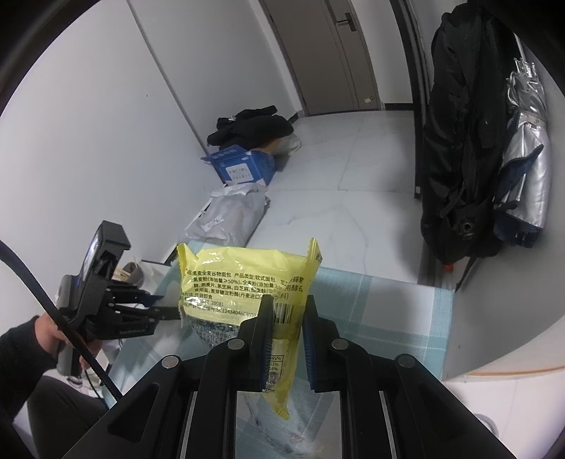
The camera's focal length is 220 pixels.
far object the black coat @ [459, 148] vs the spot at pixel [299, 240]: The spot at pixel [299, 240].
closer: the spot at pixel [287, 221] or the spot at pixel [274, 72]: The spot at pixel [287, 221].
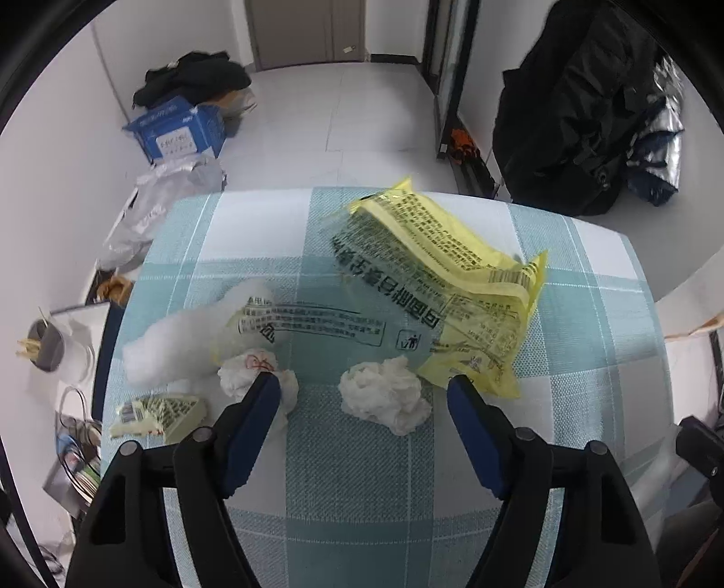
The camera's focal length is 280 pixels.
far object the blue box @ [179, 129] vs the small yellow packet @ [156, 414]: The blue box.
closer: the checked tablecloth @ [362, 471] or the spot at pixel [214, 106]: The checked tablecloth @ [362, 471].
